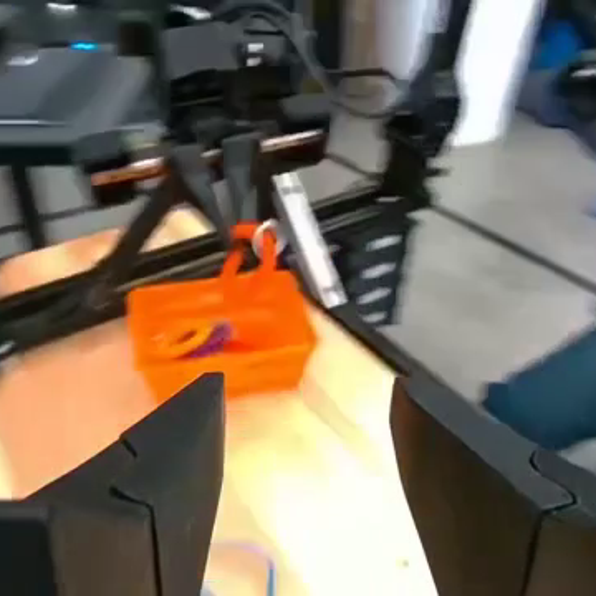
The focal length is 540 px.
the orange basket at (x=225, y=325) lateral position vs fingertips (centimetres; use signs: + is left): 3.8
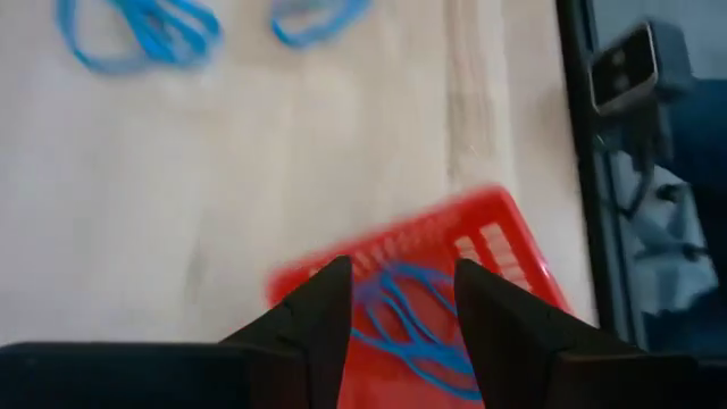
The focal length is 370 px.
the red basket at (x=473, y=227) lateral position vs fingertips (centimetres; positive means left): -4.6
